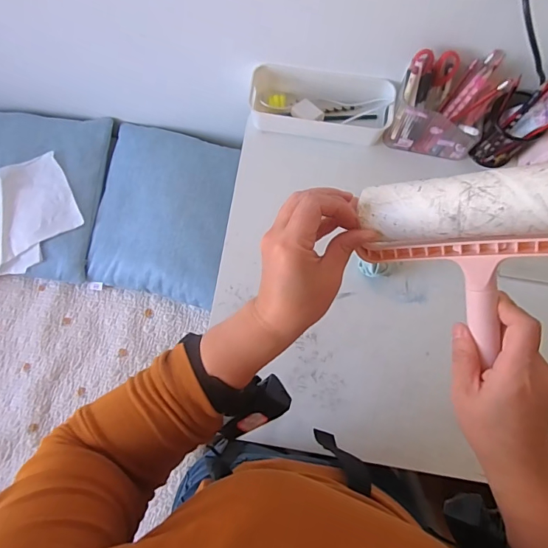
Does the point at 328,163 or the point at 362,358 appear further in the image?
the point at 328,163

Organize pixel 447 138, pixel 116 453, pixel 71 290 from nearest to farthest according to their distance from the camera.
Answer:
pixel 116 453 < pixel 447 138 < pixel 71 290

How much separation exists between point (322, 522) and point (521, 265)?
2.159 ft

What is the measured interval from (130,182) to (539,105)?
75.7 cm

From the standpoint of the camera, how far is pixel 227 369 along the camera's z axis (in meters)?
0.34

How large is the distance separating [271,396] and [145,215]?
60.3 centimetres

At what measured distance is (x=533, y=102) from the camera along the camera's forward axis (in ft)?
2.11

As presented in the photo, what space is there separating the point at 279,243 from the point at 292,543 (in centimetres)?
19.1

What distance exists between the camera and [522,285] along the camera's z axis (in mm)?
759

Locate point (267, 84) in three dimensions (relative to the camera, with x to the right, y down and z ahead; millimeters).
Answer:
(-13, -347, 754)

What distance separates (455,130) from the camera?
0.70m

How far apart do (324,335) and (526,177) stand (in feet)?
1.48

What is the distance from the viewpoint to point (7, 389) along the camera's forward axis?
86.5 centimetres

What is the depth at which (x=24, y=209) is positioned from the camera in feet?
2.88

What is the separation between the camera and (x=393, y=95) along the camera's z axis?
2.343ft

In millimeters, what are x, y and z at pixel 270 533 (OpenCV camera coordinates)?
(-3, 158, 257)

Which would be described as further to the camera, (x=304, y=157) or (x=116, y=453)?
(x=304, y=157)

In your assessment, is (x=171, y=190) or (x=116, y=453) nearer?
(x=116, y=453)

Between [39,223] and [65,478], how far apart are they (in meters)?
0.73

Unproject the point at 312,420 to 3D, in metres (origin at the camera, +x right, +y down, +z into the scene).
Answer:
(0.058, 0.226, 0.653)

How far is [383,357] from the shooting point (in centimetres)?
67.4

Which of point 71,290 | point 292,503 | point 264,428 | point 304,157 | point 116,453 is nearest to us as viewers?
point 292,503

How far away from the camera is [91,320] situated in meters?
0.89
